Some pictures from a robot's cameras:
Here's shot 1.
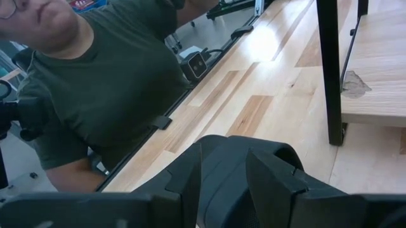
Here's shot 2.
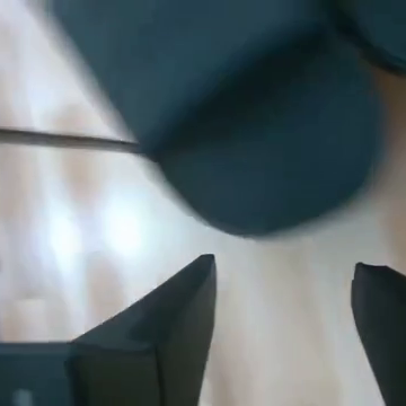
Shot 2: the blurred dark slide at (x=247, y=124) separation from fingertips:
5.9 cm
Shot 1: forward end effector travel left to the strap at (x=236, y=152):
6.3 cm
